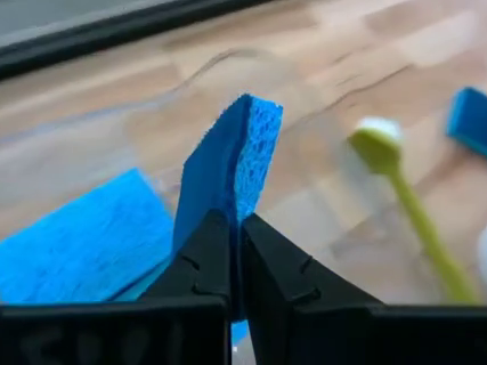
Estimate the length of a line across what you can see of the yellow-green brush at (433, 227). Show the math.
Actual span: about 15.6 cm
Opposite edges: (364, 119), (479, 300)
Apparent span = sqrt((479 - 364)^2 + (300 - 119)^2) = 214 px
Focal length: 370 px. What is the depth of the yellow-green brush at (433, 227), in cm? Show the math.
Depth = focal length * actual span / apparent span = 370 * 15.6 / 214 = 27.0 cm
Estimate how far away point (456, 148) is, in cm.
33.0
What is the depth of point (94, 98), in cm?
28.0
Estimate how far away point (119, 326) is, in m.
0.036
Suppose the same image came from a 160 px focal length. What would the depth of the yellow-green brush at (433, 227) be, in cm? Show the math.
Depth = focal length * actual span / apparent span = 160 * 15.6 / 214 = 11.7 cm
